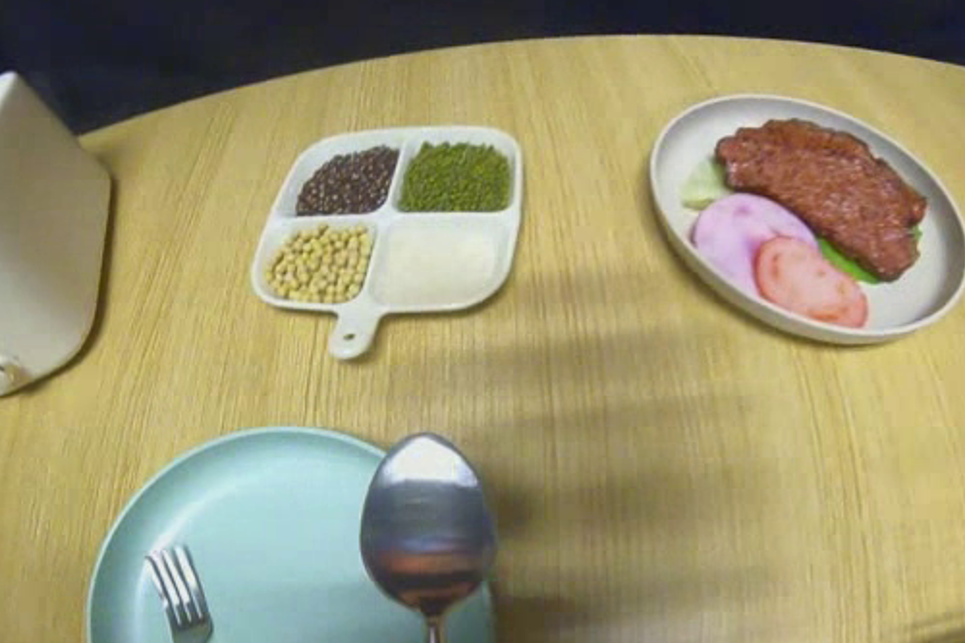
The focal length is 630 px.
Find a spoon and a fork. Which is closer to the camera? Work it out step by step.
Spoon: pixel (425, 580), depth ≈ 14.6 cm
Fork: pixel (176, 576), depth ≈ 29.7 cm
Comparison: 14.6 < 29.7
Closer: spoon
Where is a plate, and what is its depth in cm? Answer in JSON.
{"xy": [253, 499], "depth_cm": 31.1}
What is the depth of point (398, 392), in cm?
33.5
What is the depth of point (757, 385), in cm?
29.2
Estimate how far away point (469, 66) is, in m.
0.46
